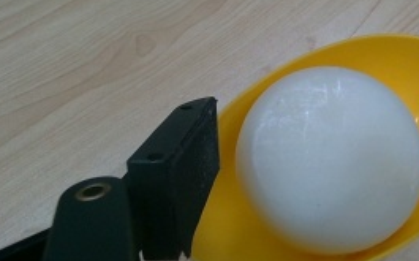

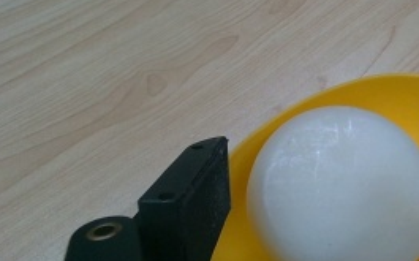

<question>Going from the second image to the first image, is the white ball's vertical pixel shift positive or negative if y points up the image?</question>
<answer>positive</answer>
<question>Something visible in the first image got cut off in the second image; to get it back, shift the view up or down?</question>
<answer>down</answer>
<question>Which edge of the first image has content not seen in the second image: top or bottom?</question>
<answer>bottom</answer>
